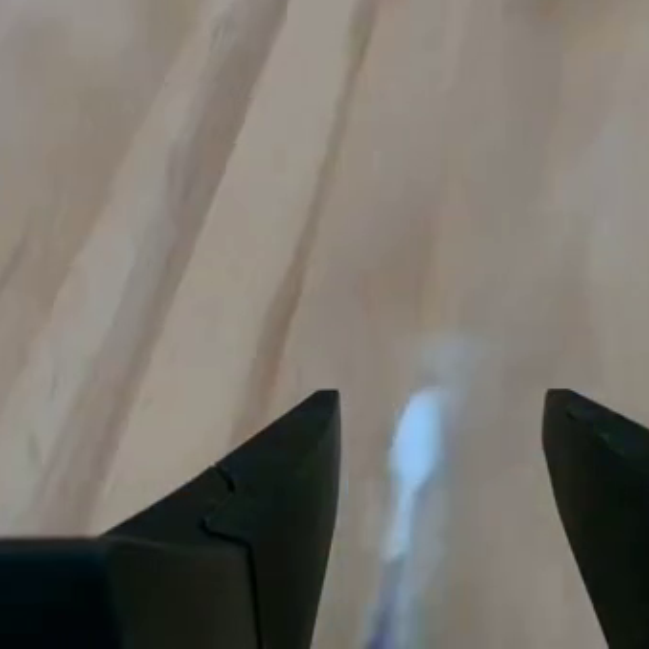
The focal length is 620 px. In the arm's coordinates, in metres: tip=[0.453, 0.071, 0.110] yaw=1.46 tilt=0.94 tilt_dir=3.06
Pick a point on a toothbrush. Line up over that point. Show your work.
Toothbrush: pixel (418, 437)
Spot straight below the gripper: (424, 546)
Error right in the image ≈ -0.001 m
Error up in the image ≈ 0.036 m
Image right, in the arm's axes = (cos(yaw), sin(yaw)) = (cos(1.46), sin(1.46)) = (0.111, 0.994)
Image up, in the arm's axes = (-sin(yaw), cos(yaw)) = (-0.994, 0.111)
Move = error right × image right + error up × image up = -0.001 × (0.111, 0.994) + 0.036 × (-0.994, 0.111) = (-0.036, 0.003) m
Goal = tip + move = (0.453, 0.071) + (-0.036, 0.003) = (0.417, 0.074) m
Length of the move = √((-0.036)² + 0.003²) = 0.036 m
Lined up to begin with (within 0.02 m)? 0.036 ≥ 0.02, so no
